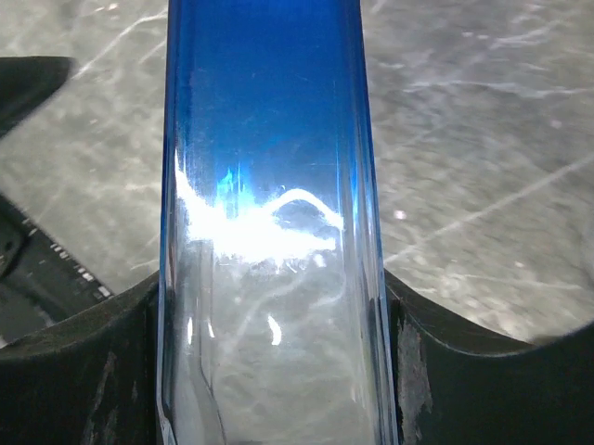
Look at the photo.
Input: How much distance separates the camera from the spot at (x=82, y=47) in cm? Leave out the unit.
Output: 36.3
Input: ok so the spot at (x=99, y=40) and the spot at (x=359, y=235), which one is further away from the camera in this shot
Output: spot at (x=99, y=40)
Input: For this image, determine the depth of the spot at (x=223, y=271). Use cm. Leave out the unit.
Output: 10.5
Input: Which is at a greater distance from the camera, the spot at (x=75, y=162) or the spot at (x=290, y=302)?
Output: spot at (x=75, y=162)
Input: What depth would a depth sensor at the camera report for the spot at (x=279, y=321) in cm? Leave out the unit.
Output: 10.2
